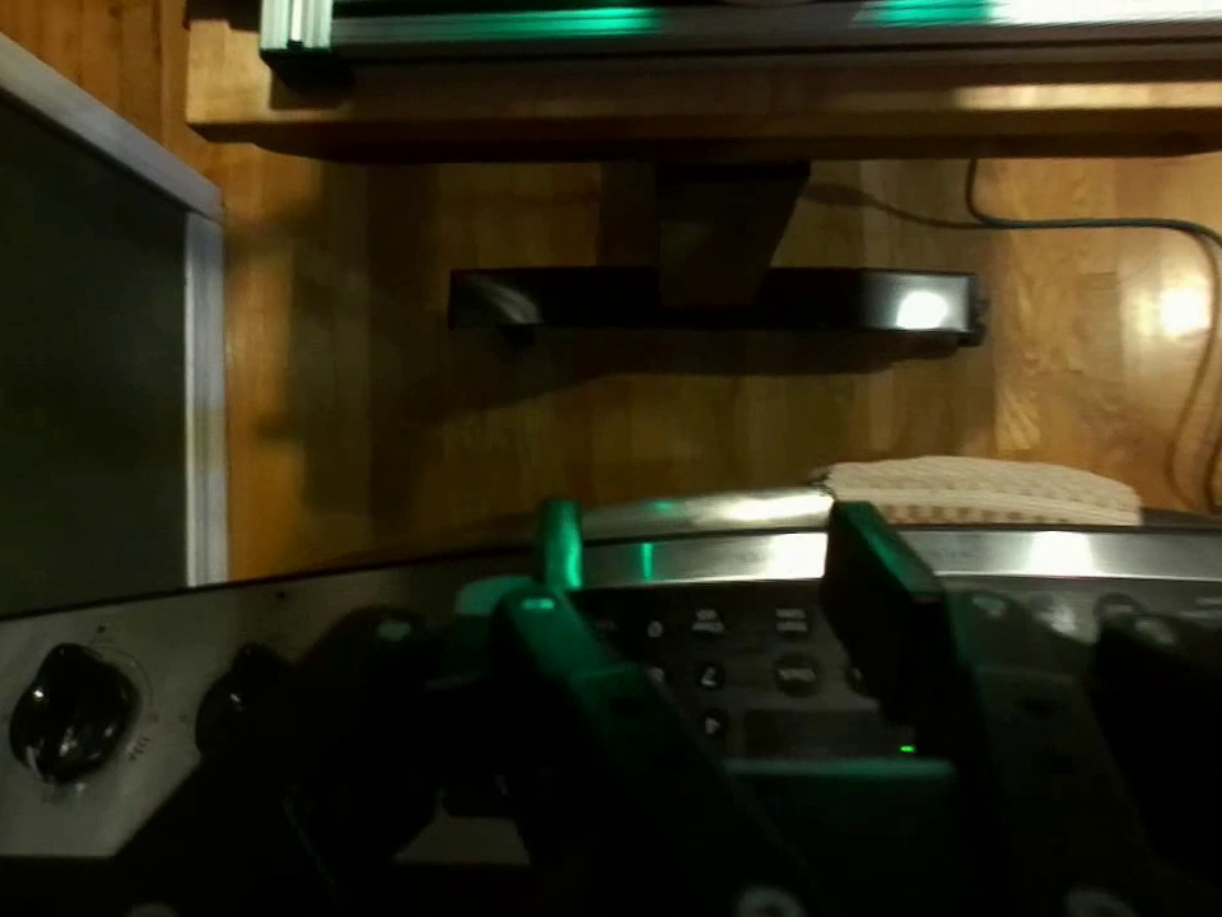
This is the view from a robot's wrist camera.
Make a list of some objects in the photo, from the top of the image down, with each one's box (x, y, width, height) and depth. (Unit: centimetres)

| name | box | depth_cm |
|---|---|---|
| black metal stand | [448, 160, 537, 208] | 94.1 |
| beige woven cloth | [816, 456, 326, 70] | 49.4 |

